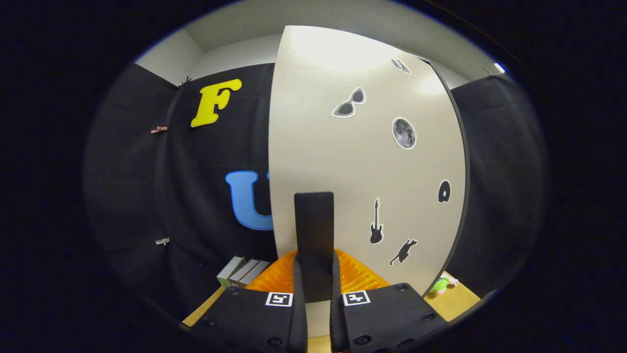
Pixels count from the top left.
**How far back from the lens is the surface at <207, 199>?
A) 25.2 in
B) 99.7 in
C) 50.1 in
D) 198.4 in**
A)

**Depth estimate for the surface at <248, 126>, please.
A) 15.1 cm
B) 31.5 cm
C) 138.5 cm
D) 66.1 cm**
D)

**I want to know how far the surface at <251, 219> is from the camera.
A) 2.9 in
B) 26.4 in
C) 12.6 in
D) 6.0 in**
B)

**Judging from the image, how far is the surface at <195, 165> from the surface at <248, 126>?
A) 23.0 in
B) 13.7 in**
B)

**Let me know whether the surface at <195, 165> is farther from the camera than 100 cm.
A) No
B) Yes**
A)

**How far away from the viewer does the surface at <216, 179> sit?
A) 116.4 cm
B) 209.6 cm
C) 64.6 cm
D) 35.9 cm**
C)

